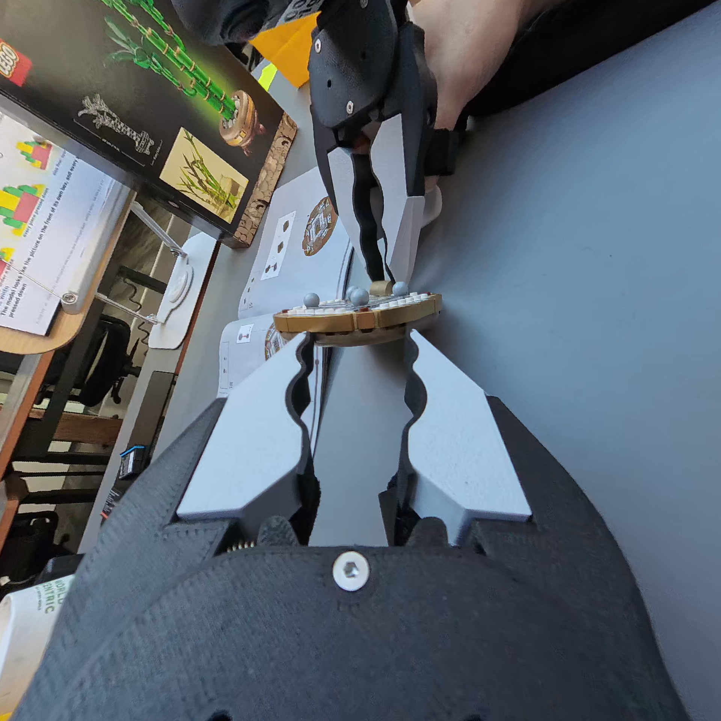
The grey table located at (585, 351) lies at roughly 6.0 inches from the camera.
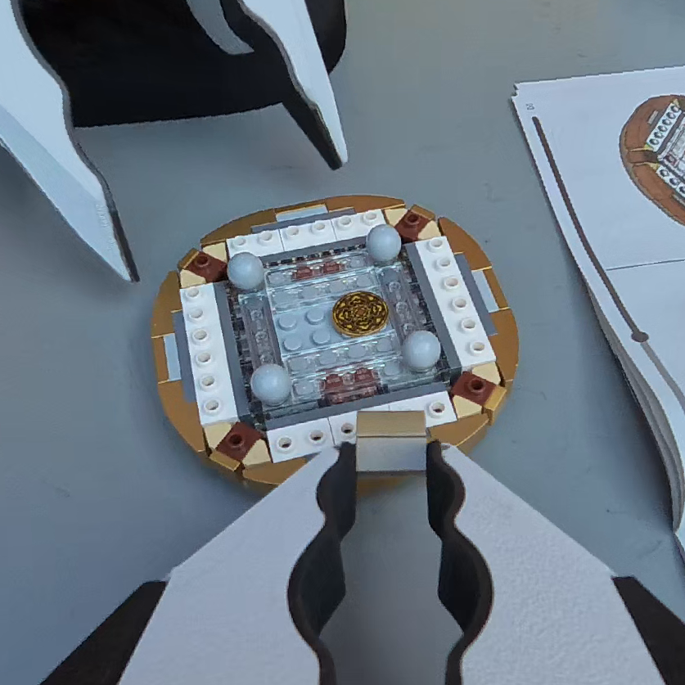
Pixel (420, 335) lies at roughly 7.0 inches from the camera.
